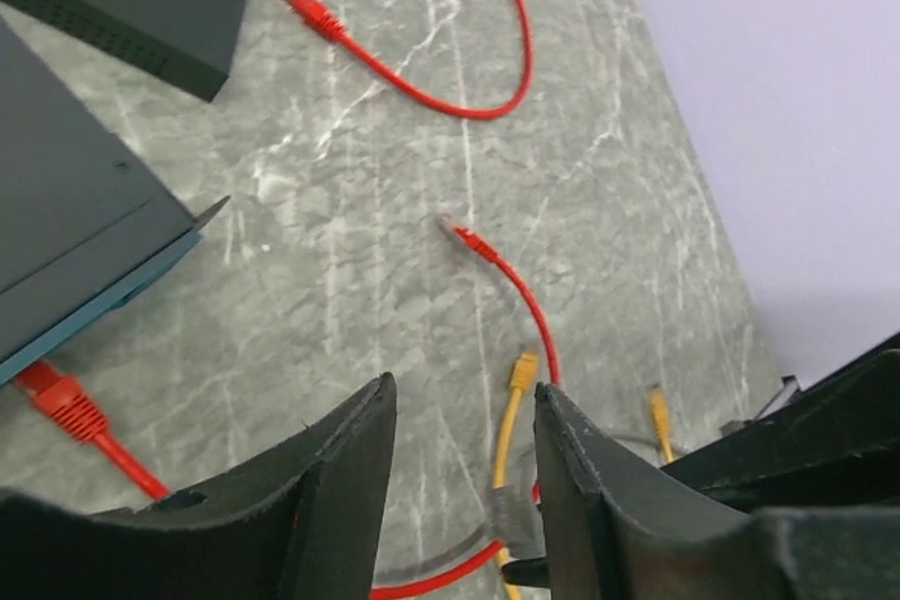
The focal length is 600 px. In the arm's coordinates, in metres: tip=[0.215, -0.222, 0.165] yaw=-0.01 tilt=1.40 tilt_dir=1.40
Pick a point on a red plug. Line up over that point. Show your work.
Red plug: pixel (55, 394)
Where the gripper would land: (220, 477)
Error right in the image: about -0.067 m
Error up in the image: about 0.014 m
Image right, in the arm's axes = (cos(yaw), sin(yaw)) = (cos(-0.01), sin(-0.01)) = (1.000, -0.010)
Image up, in the arm's axes = (-sin(yaw), cos(yaw)) = (0.010, 1.000)
Move = error right * image right + error up * image up = -0.067 * (1.000, -0.010) + 0.014 * (0.010, 1.000) = (-0.067, 0.015) m
New position = tip + move = (0.215, -0.222) + (-0.067, 0.015) = (0.148, -0.207) m
Distance to move = sqrt((-0.067)^2 + 0.015^2) = 0.069 m
Lined up to begin with (within 0.02 m)? 0.069 >= 0.02, so no
